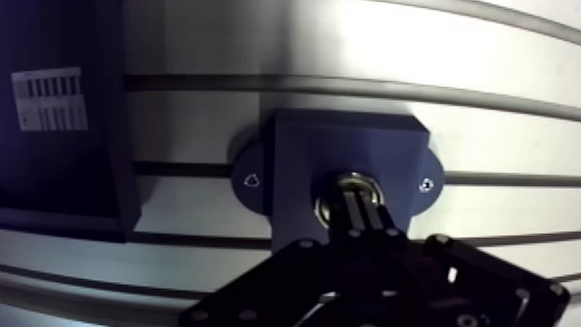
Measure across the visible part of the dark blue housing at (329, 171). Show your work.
Actual size ≈ 11.2 cm
Opposite edges: (232, 187), (434, 154)
Size in pixels = √((434 - 232)² + (187 - 154)²) = 205 px
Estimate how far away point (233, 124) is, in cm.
19.4
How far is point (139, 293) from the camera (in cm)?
25.2
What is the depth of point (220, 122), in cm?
19.3
